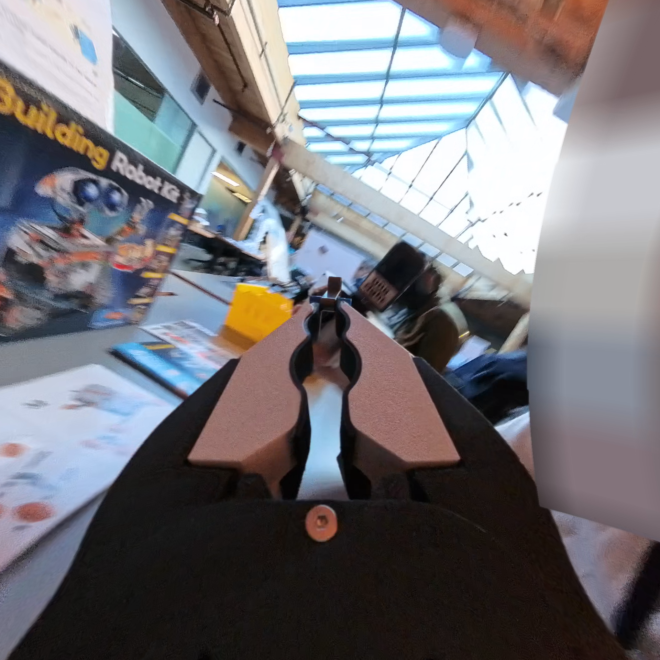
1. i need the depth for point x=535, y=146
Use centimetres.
445.9 cm.
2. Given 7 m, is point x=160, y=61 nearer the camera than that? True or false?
True.
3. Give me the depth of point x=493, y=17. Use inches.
72.7 in.
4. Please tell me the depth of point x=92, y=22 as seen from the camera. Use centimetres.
33.7 cm.
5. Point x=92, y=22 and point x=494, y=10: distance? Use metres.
2.689 m.
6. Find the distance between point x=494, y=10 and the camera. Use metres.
1.839 m.
